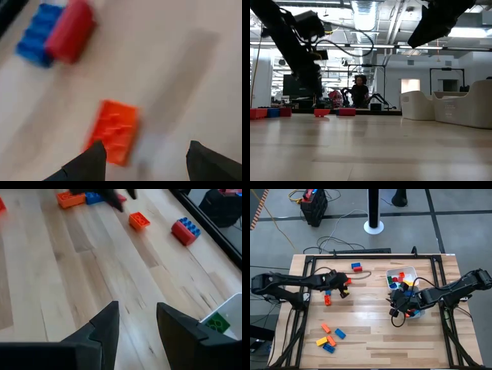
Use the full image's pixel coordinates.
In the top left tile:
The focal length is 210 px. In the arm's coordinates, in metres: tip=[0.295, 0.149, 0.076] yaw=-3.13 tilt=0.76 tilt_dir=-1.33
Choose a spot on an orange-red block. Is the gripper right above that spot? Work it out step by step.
Orange-red block: pixel (113, 132)
Going straight down, the gripper lands at: (156, 168)
Gap right in the image ~ -0.029 m
Gap up in the image ~ 0.026 m
Image right, in the arm's axes = (cos(yaw), sin(yaw)) = (cos(-3.13), sin(-3.13)) = (-1.000, -0.012)
Image up, in the arm's axes = (-sin(yaw), cos(yaw)) = (0.012, -1.000)
Move = gap right * image right + gap up * image up = -0.029 * (-1.000, -0.012) + 0.026 * (0.012, -1.000) = (0.029, -0.026) m
New position = tip + move = (0.295, 0.149) + (0.029, -0.026) = (0.324, 0.123) m
Length of the move = sqrt(0.029**2 + (-0.026)**2) = 0.039 m
Lined up (within 0.02 m)? 0.039 >= 0.02, so no
